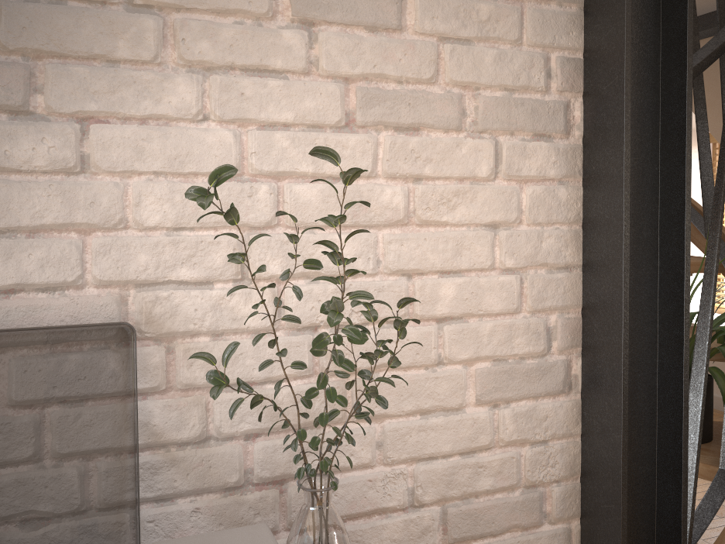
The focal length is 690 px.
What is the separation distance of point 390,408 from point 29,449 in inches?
19.1

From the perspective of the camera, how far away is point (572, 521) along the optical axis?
46.6 inches

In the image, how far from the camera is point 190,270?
91cm

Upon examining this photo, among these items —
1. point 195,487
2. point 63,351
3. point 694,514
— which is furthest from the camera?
point 694,514

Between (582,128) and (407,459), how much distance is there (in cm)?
60

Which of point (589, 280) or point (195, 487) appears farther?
point (589, 280)

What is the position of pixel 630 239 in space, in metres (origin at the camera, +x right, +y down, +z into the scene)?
(0.44, -0.05, 1.13)

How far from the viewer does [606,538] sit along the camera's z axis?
113 centimetres

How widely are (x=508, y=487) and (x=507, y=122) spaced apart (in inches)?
23.1

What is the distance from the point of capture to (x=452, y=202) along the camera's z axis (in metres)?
1.05

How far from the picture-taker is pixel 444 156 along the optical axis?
1.04m

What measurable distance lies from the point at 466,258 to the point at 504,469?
35cm

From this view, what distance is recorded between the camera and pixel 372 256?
3.31 feet

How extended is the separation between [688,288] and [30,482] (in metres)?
0.99

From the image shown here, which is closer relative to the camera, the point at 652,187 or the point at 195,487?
the point at 195,487

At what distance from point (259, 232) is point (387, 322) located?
235 millimetres

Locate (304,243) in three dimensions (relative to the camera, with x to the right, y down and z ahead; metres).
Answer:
(-0.08, -0.04, 0.97)

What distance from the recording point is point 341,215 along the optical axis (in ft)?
2.29

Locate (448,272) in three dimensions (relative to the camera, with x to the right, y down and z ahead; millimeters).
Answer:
(133, 0, 1056)

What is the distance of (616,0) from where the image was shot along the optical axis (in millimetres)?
1040

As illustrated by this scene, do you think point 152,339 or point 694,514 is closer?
point 152,339

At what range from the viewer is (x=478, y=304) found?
1.08 metres

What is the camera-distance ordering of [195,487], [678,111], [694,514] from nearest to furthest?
[195,487]
[678,111]
[694,514]
